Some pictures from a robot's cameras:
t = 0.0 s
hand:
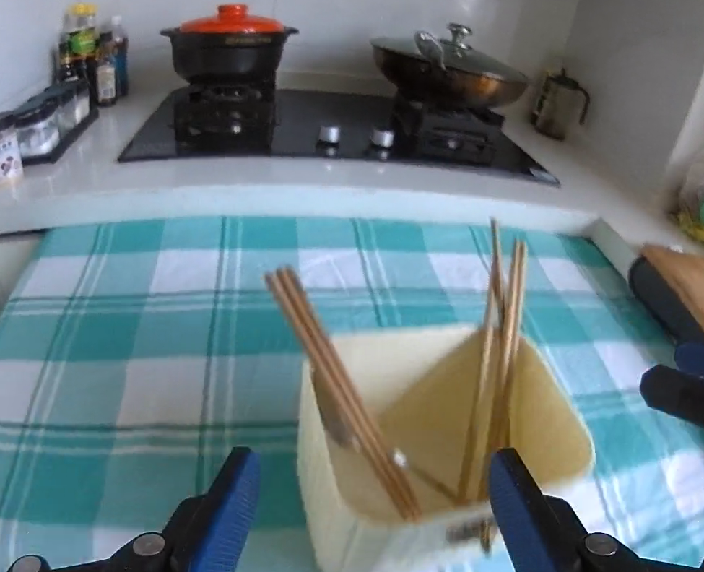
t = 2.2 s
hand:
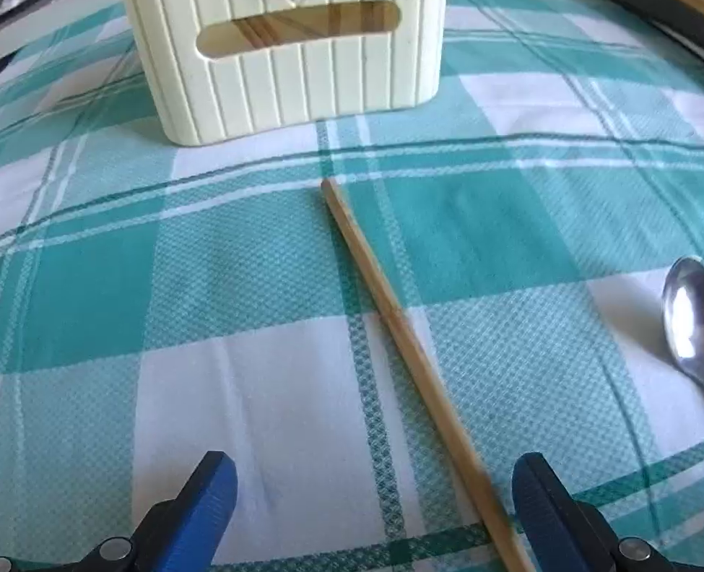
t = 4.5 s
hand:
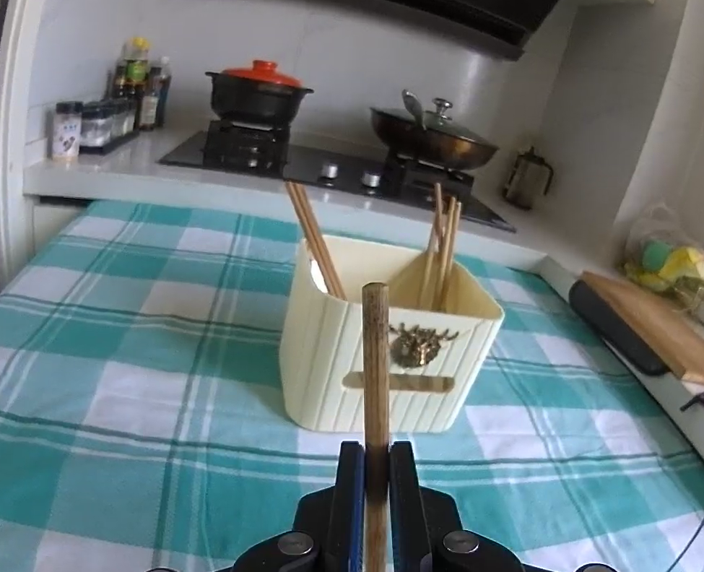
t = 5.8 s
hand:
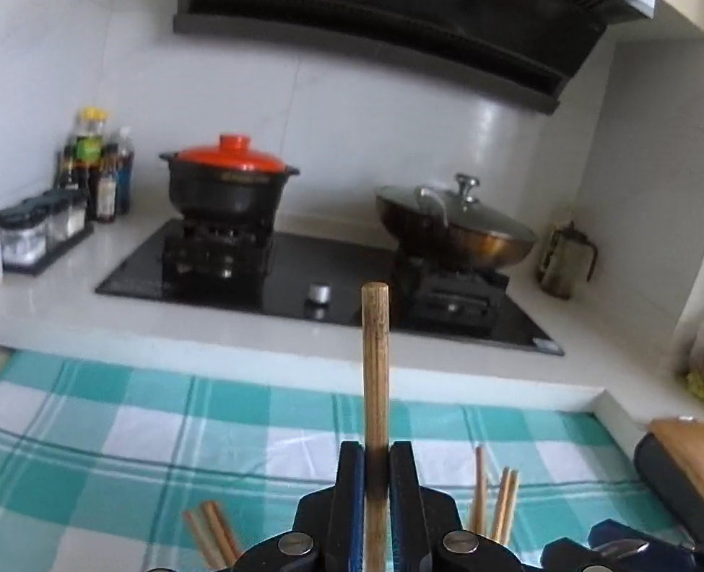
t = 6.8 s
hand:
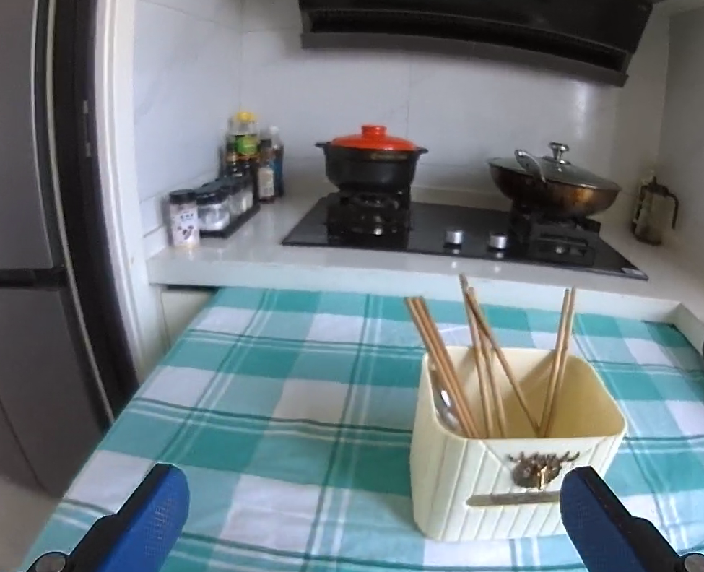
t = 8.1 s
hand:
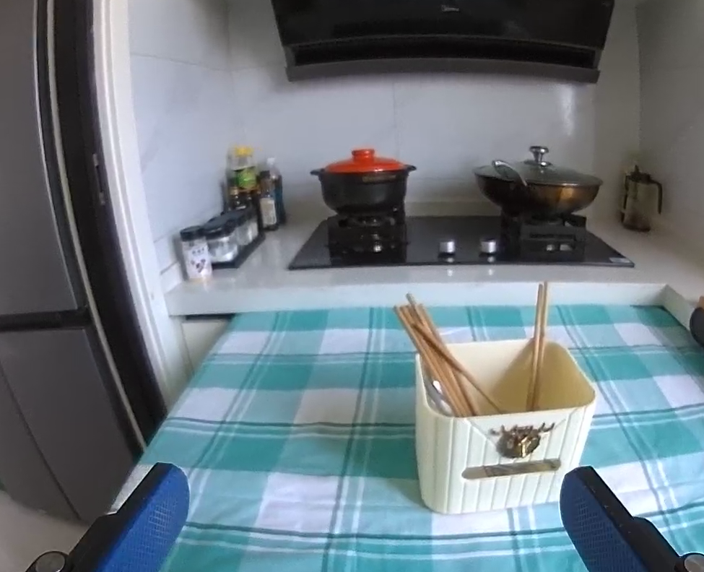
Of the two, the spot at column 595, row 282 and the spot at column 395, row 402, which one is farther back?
The spot at column 595, row 282, it's more distant.
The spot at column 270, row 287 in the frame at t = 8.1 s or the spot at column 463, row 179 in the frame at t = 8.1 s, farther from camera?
Farther: the spot at column 463, row 179 in the frame at t = 8.1 s
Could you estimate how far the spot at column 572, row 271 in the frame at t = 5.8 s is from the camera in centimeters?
103.7 cm or so.
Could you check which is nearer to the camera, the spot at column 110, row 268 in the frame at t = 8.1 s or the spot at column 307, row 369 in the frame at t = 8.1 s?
the spot at column 307, row 369 in the frame at t = 8.1 s
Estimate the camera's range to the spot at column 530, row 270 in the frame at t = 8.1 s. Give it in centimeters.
Estimated at 84.2 cm.
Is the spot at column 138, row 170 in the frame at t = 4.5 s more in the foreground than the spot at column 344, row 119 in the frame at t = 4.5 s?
Yes
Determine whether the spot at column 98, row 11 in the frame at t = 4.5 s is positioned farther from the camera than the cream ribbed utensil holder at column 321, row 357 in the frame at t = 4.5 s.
Yes
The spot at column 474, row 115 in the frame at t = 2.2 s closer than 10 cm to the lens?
No
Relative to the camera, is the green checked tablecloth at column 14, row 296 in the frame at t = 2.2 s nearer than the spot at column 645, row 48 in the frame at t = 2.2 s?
Yes
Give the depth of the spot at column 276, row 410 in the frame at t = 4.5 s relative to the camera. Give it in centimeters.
Roughly 36.8 cm from the viewpoint.
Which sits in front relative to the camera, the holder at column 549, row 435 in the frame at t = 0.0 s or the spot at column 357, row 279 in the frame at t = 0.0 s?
The holder at column 549, row 435 in the frame at t = 0.0 s.
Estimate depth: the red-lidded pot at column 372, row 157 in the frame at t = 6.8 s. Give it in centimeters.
Approximately 91.2 cm.
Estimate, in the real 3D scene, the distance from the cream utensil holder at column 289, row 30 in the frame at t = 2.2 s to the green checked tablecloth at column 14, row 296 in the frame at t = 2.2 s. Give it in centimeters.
18.1 cm
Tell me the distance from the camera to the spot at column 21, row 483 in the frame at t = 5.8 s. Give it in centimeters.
I'd estimate 30.8 cm.
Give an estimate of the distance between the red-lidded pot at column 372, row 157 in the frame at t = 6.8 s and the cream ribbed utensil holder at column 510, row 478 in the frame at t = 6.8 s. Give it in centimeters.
Best guess: 74.6 cm.
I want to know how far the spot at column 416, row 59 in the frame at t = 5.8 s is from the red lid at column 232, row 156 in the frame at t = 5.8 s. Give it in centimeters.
It comes to 46.7 cm.
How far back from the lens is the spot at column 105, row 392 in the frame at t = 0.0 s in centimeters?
It's 35.7 cm away.
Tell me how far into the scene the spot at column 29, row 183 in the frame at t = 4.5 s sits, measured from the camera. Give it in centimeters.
About 64.3 cm from the camera.
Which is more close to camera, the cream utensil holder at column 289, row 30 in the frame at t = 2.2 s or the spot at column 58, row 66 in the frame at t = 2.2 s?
The cream utensil holder at column 289, row 30 in the frame at t = 2.2 s is closer.
